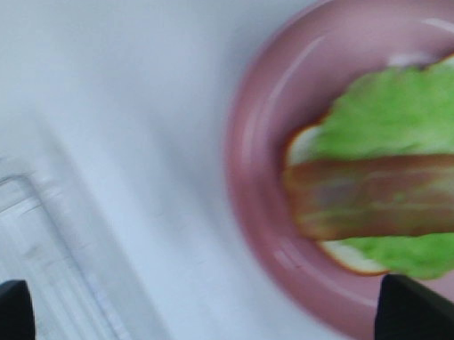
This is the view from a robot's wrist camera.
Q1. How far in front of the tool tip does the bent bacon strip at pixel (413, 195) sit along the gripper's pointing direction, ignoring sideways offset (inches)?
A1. 4.4

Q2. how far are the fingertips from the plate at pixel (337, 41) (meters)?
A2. 0.197

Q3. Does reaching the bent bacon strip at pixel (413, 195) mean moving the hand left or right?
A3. right

